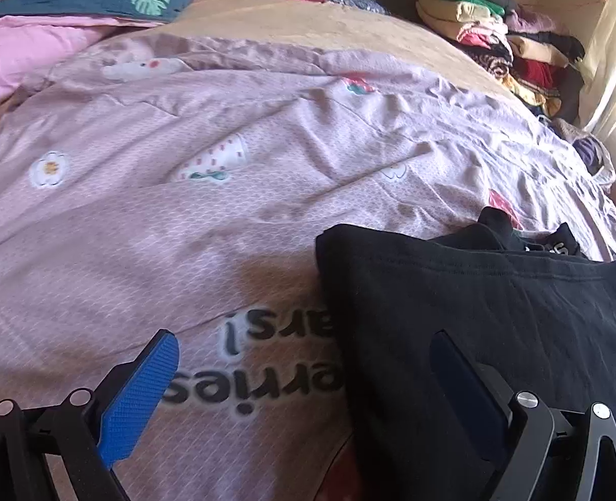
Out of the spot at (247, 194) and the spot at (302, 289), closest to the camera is the spot at (302, 289).
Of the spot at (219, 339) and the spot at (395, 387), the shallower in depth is the spot at (395, 387).
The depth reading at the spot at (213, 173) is 21cm.
